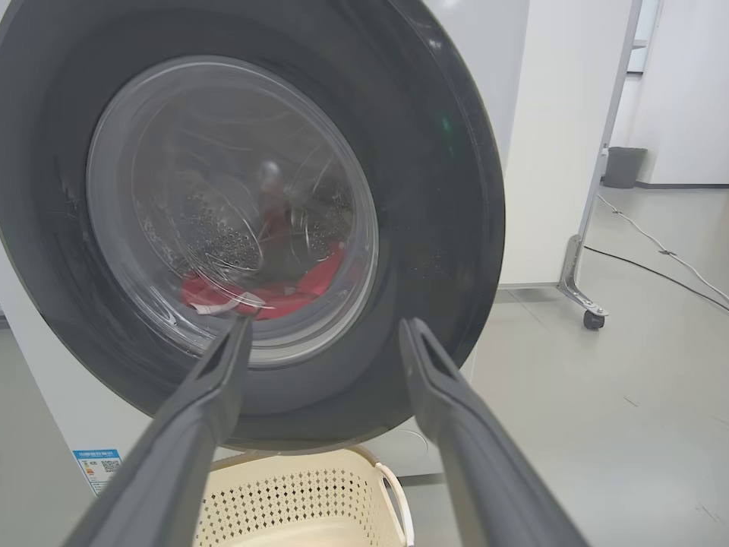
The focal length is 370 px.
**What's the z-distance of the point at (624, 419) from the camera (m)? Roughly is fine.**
0.75 m

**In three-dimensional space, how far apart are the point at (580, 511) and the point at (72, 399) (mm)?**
751 mm

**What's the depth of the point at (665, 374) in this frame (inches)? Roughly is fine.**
35 in

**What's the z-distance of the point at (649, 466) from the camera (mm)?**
643 mm

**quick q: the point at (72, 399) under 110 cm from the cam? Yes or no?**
yes

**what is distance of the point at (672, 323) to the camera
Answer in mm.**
1129 mm

